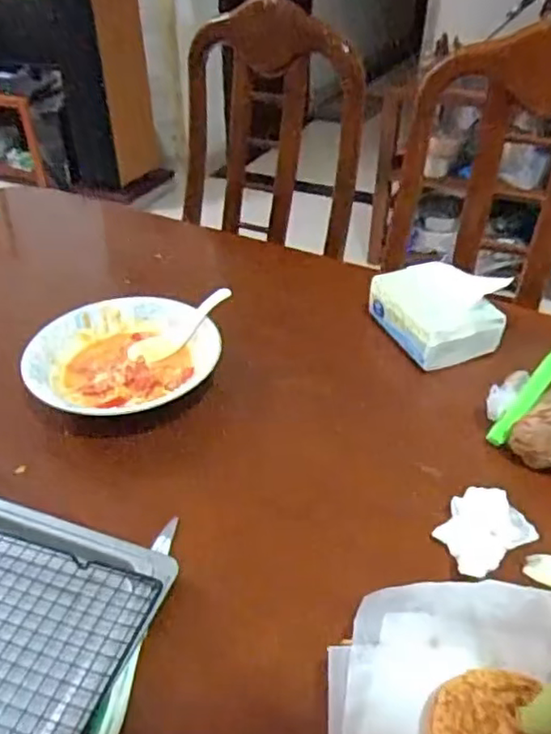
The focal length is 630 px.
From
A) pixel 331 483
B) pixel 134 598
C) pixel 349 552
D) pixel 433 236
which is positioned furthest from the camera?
pixel 433 236

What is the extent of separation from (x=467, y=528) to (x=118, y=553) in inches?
11.07

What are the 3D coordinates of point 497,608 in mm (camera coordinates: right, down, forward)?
(148, 161, 418)

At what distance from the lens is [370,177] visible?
2.732 meters

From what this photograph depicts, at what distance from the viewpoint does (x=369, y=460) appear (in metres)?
0.594

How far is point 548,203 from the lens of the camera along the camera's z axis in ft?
3.009

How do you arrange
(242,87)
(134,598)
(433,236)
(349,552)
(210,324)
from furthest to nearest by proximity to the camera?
(433,236) → (242,87) → (210,324) → (349,552) → (134,598)

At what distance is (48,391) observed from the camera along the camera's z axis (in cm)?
61.0

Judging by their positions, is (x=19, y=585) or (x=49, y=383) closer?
(x=19, y=585)

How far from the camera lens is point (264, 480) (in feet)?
1.935

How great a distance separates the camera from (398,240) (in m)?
2.373

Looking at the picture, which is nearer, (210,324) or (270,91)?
(210,324)

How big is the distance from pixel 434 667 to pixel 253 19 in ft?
3.210

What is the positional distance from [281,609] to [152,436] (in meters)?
0.230

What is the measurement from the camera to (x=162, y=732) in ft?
1.283

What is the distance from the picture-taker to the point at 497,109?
913 mm

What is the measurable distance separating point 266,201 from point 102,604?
2.858ft

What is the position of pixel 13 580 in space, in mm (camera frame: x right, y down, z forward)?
(-202, 164, 465)

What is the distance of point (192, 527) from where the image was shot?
0.540 metres

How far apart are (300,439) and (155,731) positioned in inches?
11.89

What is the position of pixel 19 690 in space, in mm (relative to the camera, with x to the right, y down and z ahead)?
(-169, 213, 392)

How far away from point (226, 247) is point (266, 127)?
43.0 centimetres

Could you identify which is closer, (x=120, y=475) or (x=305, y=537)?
(x=305, y=537)
